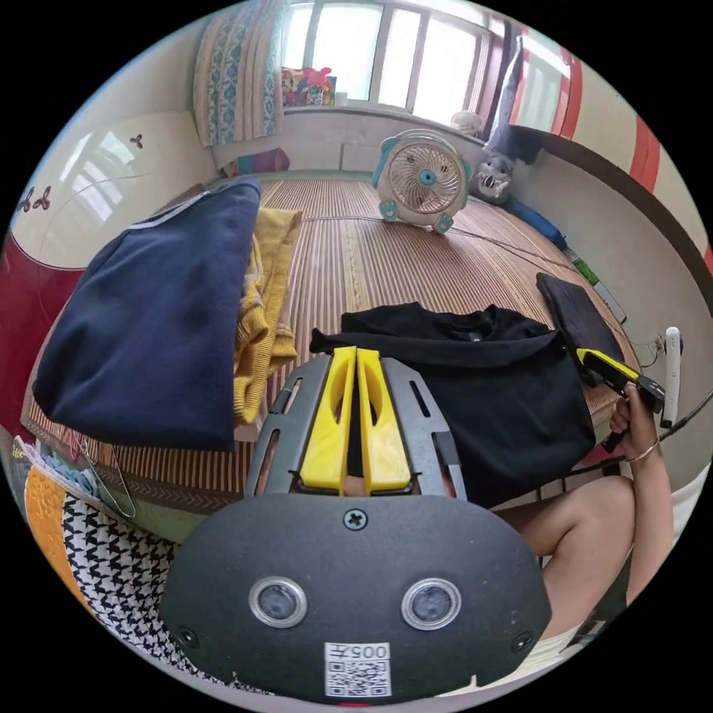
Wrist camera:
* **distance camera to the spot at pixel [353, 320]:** 34.8 centimetres
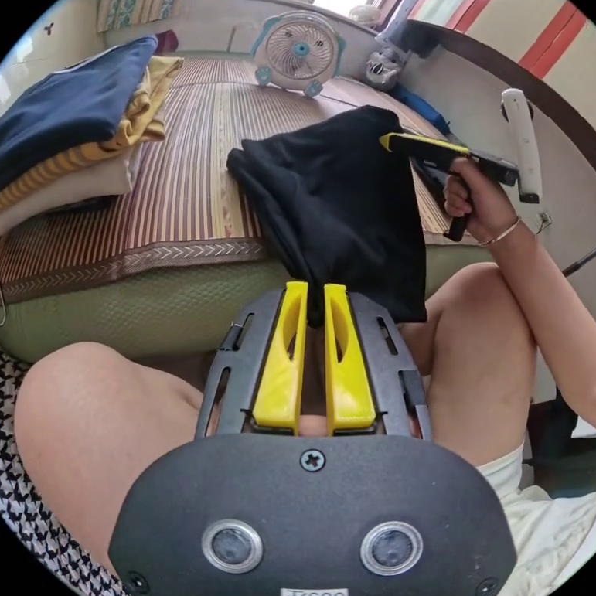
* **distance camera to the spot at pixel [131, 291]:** 25.4 centimetres
